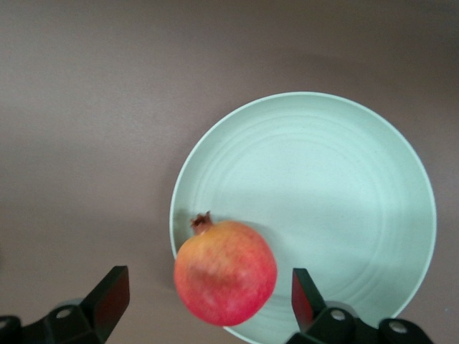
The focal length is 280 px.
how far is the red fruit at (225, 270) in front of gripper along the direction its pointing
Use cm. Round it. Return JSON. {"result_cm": 3}
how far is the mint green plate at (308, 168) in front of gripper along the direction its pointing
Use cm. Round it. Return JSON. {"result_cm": 10}
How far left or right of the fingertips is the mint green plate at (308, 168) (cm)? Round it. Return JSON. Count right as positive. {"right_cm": 8}
